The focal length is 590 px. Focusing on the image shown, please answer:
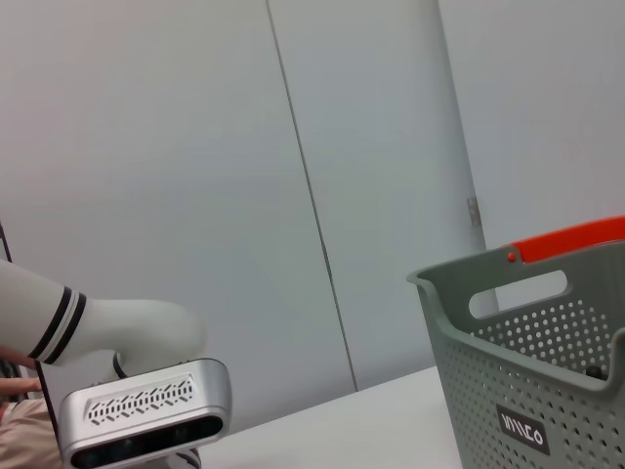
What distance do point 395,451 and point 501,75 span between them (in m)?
0.500

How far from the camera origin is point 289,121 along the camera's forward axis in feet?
2.776

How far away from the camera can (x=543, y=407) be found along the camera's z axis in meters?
0.369

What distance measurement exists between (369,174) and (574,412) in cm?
58.0

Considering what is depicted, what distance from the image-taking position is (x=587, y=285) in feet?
2.001

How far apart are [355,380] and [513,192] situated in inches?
14.00

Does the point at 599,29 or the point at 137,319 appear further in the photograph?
the point at 599,29

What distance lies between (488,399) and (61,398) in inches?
22.55

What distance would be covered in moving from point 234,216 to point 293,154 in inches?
4.82

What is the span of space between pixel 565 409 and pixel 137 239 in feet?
1.966

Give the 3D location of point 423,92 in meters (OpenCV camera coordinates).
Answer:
(0.158, -0.220, 0.897)

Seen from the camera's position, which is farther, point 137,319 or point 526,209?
point 526,209

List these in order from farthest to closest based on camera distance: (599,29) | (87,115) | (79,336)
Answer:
(87,115) > (599,29) > (79,336)

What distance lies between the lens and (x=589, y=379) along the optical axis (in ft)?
1.057

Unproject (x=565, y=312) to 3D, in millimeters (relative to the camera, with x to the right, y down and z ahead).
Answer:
(252, 76, 608)

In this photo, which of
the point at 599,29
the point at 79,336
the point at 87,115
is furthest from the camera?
the point at 87,115

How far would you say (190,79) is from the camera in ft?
2.643

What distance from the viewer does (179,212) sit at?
31.84 inches

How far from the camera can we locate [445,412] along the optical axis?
0.718m

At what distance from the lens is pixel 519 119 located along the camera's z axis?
78.4 centimetres

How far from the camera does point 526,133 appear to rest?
0.776 metres

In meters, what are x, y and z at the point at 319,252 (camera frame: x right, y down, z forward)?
(0.002, 0.022, 0.866)

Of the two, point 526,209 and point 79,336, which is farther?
point 526,209
